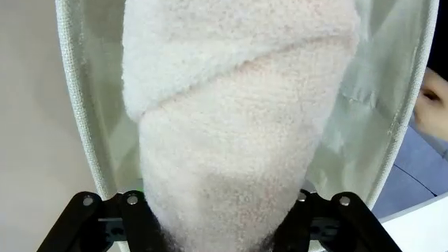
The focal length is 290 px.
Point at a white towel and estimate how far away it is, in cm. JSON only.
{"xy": [241, 21], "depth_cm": 7.0}
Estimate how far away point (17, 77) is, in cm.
23.1
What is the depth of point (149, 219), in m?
0.091
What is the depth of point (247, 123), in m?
0.078
